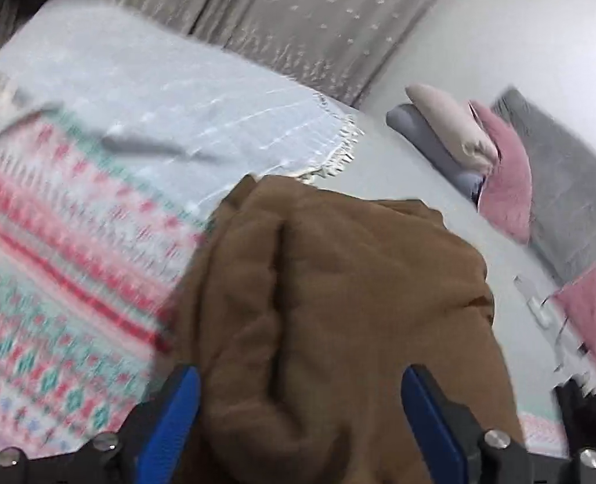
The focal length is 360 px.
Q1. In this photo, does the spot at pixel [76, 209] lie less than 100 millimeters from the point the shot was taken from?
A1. No.

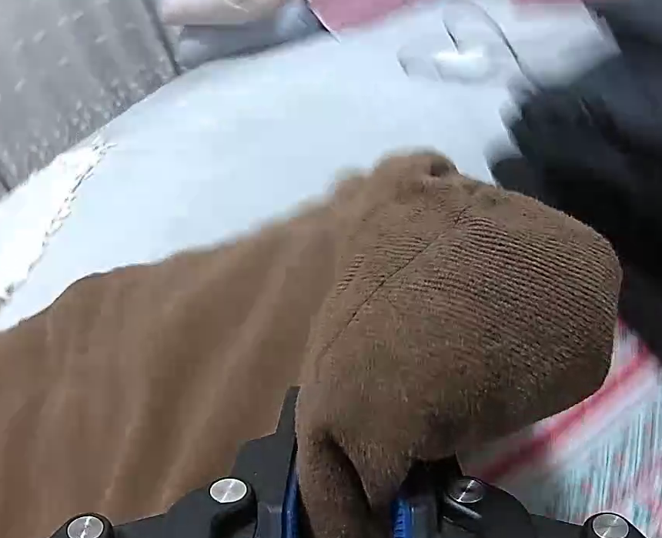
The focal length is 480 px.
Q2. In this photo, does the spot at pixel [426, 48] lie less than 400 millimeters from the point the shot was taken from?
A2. No.

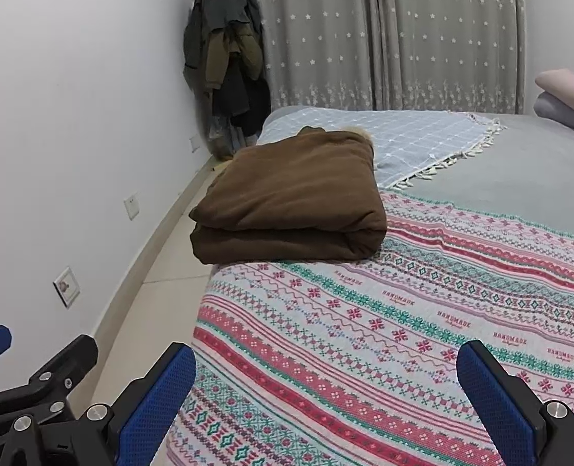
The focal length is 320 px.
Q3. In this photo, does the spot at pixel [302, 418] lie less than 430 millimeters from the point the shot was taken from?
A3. Yes.

